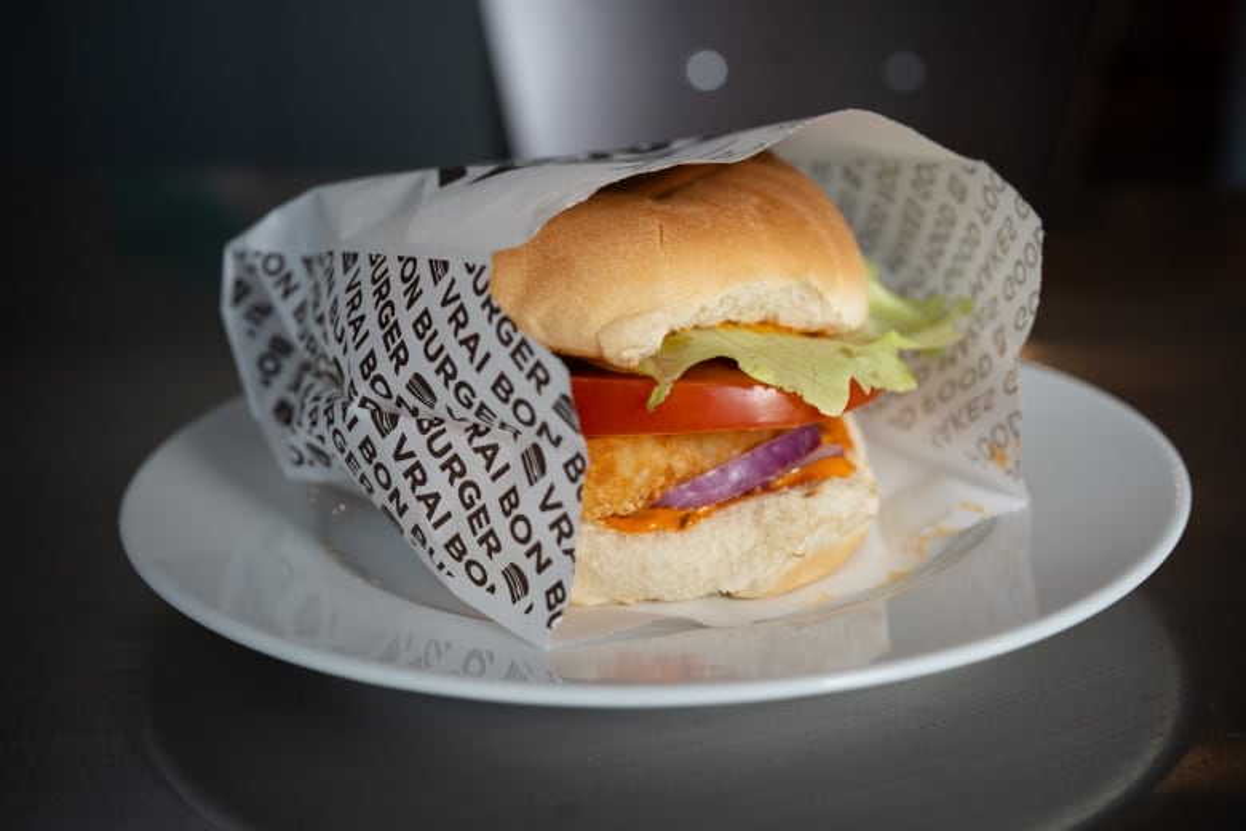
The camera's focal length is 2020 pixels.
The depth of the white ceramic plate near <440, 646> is 16.8 inches.
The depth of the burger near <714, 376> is 18.6 inches.
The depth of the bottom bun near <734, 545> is 18.9 inches.
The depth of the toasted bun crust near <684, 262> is 18.5 inches.
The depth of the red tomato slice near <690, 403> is 18.4 inches.
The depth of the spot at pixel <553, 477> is 17.4 inches.
